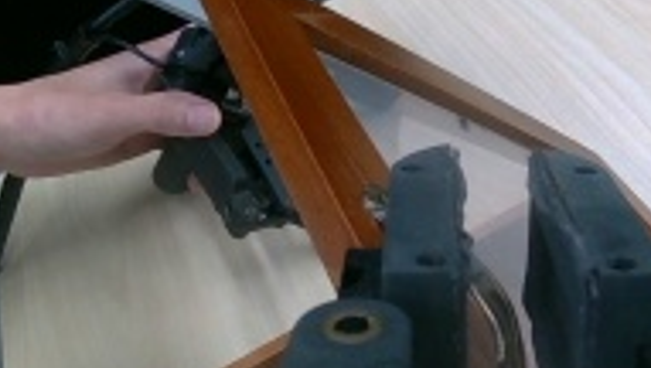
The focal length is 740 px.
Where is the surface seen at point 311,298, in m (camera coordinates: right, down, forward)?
(-0.006, 0.058, 0.386)

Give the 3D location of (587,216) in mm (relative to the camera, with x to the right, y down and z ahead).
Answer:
(31, 4, 86)

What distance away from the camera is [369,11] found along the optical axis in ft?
1.726

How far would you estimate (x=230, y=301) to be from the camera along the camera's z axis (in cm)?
40.4

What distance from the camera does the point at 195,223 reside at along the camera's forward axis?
449 mm

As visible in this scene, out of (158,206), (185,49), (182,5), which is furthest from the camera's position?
(158,206)

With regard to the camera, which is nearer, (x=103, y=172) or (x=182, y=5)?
(x=182, y=5)

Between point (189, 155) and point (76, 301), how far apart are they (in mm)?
123

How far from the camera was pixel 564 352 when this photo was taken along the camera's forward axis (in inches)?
3.34

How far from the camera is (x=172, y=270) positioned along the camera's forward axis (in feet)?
1.416

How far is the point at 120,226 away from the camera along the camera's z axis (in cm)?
46.9

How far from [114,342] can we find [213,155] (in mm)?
122

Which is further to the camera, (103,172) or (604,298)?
(103,172)

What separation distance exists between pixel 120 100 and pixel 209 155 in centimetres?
4.8

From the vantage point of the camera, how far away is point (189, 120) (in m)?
0.358

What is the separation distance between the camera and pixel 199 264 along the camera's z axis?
0.429m

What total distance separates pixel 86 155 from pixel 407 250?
0.326m

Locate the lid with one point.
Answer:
(294,107)
